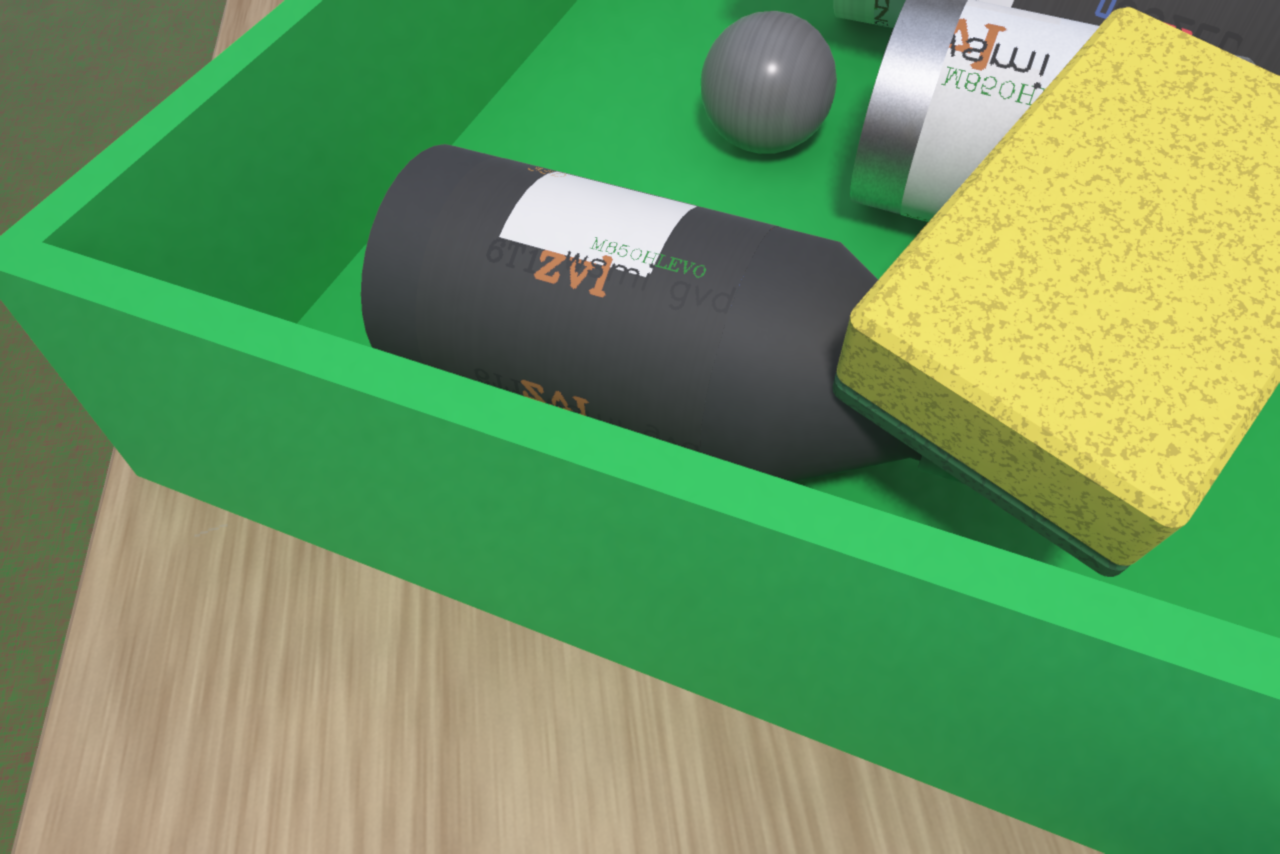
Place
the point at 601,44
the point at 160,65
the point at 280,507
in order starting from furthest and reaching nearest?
the point at 160,65, the point at 601,44, the point at 280,507

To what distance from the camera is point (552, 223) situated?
0.215 m

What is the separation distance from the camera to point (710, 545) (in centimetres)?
16.1

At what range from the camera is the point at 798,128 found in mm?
300

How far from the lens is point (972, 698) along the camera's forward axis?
6.47 inches

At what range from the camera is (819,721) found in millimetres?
197

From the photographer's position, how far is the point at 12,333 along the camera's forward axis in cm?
140.6

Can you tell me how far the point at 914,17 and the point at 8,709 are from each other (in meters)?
1.177

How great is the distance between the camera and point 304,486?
0.698 feet

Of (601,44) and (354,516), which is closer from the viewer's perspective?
(354,516)

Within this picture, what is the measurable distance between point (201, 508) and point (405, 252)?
0.087 m

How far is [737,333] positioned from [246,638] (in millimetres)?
132

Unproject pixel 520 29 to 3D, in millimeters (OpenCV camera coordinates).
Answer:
(-43, -143, 350)

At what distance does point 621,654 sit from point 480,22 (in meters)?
0.222

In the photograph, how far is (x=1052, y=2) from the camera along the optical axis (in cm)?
29.0

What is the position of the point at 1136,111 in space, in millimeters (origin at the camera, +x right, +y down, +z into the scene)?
(96, -61, 189)

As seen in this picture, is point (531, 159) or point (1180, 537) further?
point (531, 159)
